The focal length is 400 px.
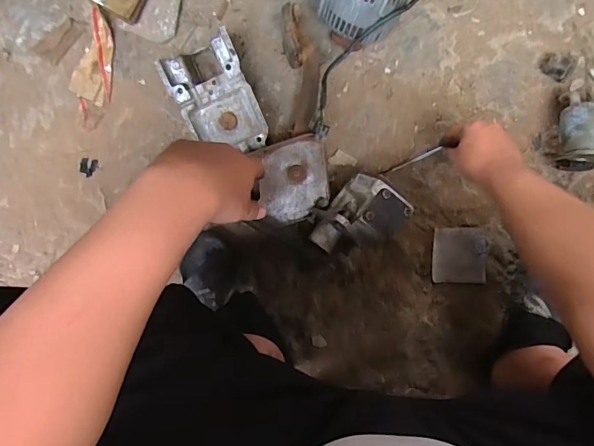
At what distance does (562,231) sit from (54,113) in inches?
32.38

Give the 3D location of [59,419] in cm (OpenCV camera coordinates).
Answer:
(-13.6, 11.2, 22.7)

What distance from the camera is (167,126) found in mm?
744

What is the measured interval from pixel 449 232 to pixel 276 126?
1.200ft

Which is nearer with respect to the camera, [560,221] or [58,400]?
[58,400]

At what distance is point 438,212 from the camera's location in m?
0.72

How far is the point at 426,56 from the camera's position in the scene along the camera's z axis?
2.357 ft

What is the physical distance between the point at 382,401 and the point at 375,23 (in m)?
0.53

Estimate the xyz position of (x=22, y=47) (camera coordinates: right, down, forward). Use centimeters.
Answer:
(-50.1, -32.0, 72.4)

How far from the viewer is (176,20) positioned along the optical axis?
2.344ft

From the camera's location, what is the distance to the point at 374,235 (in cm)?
60.6

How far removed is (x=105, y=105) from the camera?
745 mm

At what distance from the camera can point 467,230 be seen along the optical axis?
704 mm

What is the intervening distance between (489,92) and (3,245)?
0.95 metres

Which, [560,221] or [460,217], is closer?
[560,221]

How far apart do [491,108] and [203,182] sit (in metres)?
0.61

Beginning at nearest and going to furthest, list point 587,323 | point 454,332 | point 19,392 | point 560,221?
point 19,392 < point 587,323 < point 560,221 < point 454,332

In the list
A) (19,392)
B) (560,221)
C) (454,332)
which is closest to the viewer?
(19,392)

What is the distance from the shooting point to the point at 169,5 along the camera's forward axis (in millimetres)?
703

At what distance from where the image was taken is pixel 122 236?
262 mm

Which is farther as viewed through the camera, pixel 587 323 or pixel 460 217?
pixel 460 217

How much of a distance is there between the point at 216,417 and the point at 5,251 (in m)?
0.59

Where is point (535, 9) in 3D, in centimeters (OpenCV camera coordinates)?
(42.6, -38.1, 70.9)
